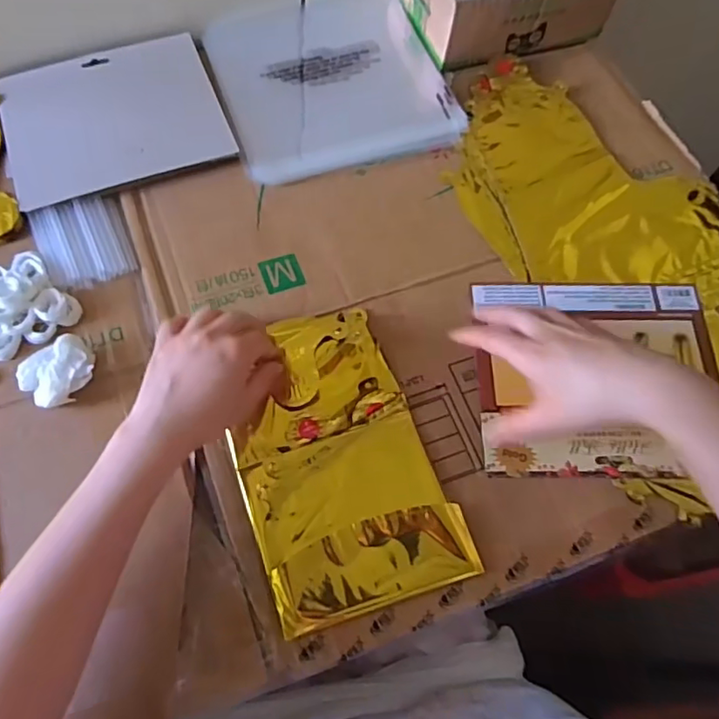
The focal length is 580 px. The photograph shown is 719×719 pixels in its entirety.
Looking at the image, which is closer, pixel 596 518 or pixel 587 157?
pixel 596 518

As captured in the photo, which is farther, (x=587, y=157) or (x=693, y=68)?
(x=693, y=68)

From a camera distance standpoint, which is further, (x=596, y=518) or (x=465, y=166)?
(x=465, y=166)

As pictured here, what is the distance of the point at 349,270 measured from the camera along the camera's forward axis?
1.630 ft

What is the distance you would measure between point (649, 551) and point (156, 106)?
693mm

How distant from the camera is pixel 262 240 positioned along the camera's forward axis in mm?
504

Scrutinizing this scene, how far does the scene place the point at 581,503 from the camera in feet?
1.445

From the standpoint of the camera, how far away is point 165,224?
501 millimetres

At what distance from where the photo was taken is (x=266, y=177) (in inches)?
20.72

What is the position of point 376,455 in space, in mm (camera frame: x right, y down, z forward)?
(11, 72, 430)

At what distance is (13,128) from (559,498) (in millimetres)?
572

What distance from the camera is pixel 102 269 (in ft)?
1.546

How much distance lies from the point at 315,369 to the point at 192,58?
351 millimetres

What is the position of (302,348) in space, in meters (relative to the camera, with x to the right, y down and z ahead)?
(-0.045, -0.008, 0.451)

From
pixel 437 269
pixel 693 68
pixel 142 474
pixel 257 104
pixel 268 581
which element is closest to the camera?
pixel 142 474

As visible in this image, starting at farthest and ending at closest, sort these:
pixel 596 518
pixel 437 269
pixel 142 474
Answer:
pixel 437 269, pixel 596 518, pixel 142 474

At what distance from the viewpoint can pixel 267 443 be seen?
429mm

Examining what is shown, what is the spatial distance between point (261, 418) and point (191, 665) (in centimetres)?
17.8

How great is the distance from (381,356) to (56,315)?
0.262 metres

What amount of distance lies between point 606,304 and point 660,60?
3.257 ft

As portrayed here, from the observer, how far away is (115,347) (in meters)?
0.451

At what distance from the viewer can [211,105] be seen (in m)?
0.543

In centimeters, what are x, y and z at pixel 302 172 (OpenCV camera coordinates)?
(-5.4, -17.2, 53.7)
